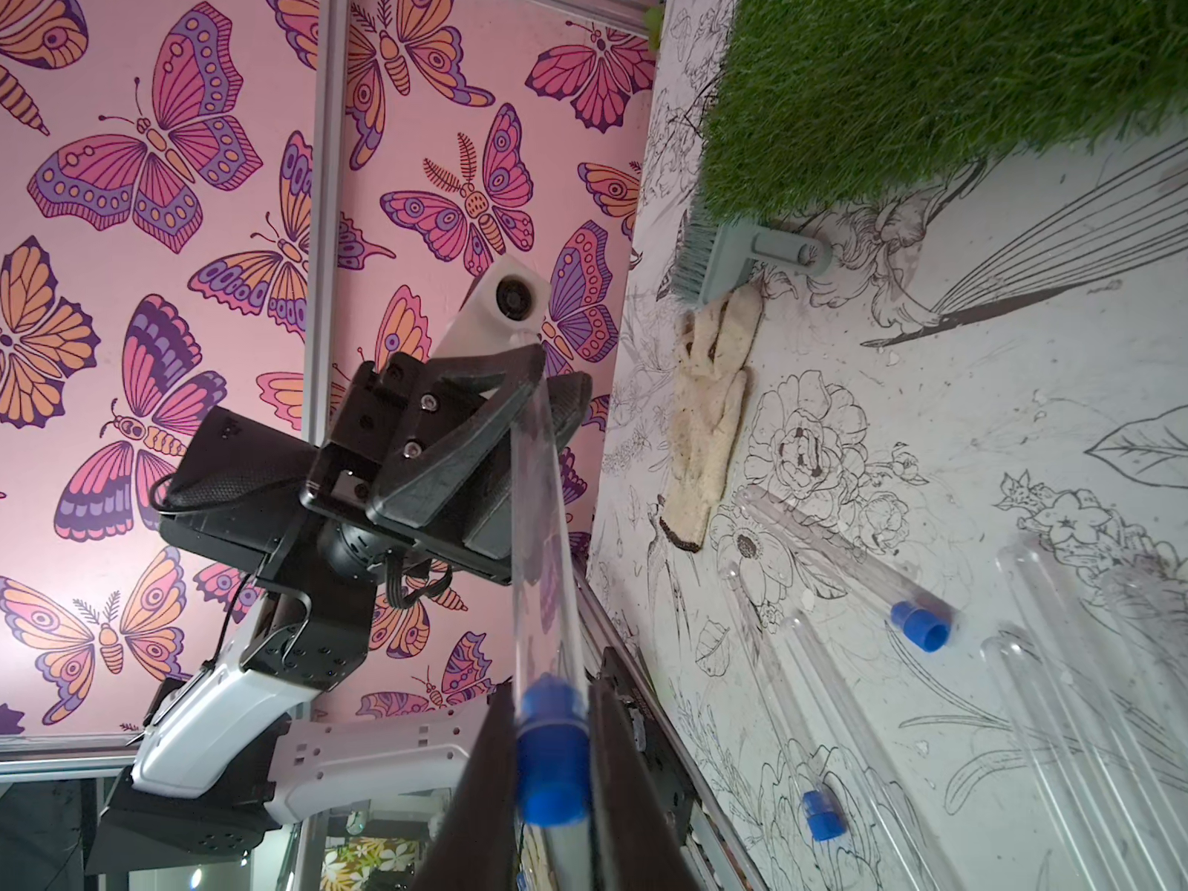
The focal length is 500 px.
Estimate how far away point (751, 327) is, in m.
0.385
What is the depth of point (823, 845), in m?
0.290
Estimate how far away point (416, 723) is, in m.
0.451
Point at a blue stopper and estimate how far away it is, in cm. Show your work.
Position in the image: (552, 773)
Edge pixels: (518, 752), (589, 750)
Span in the image = √((589 − 518)² + (752 − 750)²) = 71 px
Physical span ≈ 1.1 cm
Distance from the camera = focal length × physical span / span in the image = 500 × 1.1 / 71 = 7.7 cm
